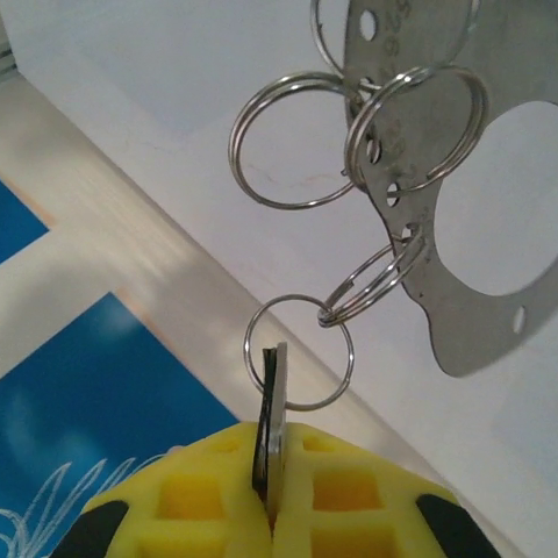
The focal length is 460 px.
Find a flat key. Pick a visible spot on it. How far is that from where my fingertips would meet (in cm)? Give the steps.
Where the fingertips would meet: at (274, 448), depth ≈ 9.4 cm
Flat key: at (273, 395), depth ≈ 7.4 cm
Forward = object depth - fingertip depth = 7.4 - 9.4 = -2.0 cm
Right of the fingertips ≈ 0.0 cm
Down from the fingertips ≈ -1.6 cm
Total distance = sqrt(forward^2 + right^2 + down^2) = sqrt((-2.0)^2 + 0.0^2 + (-1.6)^2) = 2.6 cm
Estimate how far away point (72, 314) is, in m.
0.608
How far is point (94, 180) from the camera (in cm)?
68.8
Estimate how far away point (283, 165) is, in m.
0.410
